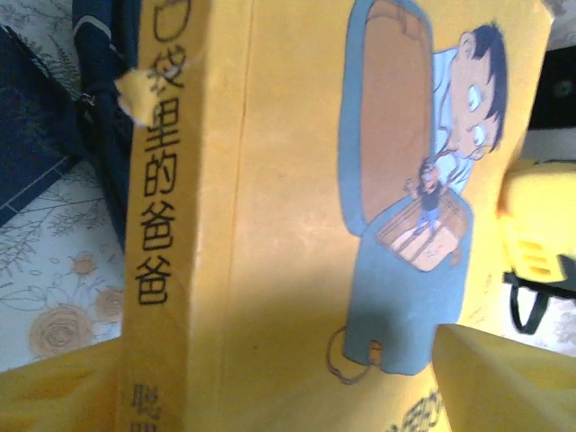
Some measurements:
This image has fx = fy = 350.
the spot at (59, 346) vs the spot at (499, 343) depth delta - 6 in
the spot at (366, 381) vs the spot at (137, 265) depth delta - 1 in
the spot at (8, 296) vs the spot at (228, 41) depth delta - 7 in
